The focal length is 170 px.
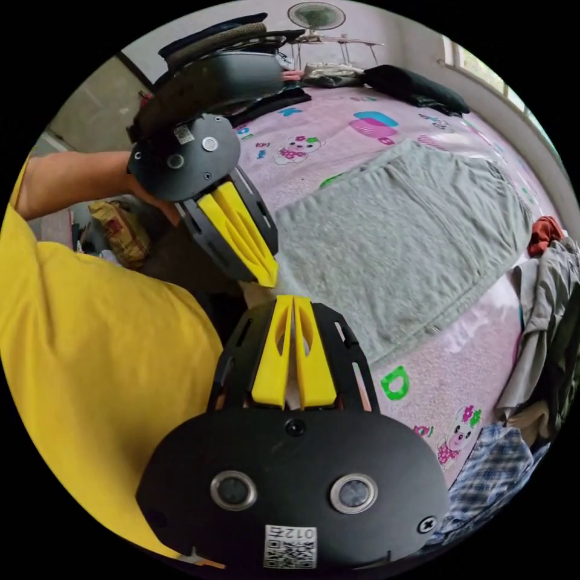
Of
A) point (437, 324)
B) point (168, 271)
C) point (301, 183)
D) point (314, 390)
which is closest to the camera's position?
point (314, 390)

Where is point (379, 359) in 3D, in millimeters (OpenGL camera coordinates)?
(115, -82, -194)

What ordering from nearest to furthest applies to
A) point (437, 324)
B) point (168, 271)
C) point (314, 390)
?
point (314, 390)
point (437, 324)
point (168, 271)

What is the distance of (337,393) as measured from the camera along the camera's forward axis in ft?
0.200

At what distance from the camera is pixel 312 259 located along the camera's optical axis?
226mm

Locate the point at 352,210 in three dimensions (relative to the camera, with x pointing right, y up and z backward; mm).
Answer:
(94, 131, -231)

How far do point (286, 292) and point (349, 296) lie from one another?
82mm

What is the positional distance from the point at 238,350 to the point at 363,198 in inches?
11.24

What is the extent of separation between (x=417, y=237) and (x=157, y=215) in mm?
2284

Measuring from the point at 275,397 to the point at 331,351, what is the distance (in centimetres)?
3.4

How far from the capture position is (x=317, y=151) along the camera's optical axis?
0.314 m

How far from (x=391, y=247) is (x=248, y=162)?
0.396 m

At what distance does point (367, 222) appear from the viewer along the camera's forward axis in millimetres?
220

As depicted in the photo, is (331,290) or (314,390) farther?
(331,290)

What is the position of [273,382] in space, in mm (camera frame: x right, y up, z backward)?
(-7, -35, -64)

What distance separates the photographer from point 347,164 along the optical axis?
0.277 m

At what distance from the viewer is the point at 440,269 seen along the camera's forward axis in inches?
7.82

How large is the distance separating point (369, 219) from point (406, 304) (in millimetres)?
134

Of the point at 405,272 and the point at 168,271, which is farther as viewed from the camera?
the point at 168,271

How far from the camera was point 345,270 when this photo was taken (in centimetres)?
21.2

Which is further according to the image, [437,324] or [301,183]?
[301,183]

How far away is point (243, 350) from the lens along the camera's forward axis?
0.251ft

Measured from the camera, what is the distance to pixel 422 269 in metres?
0.199
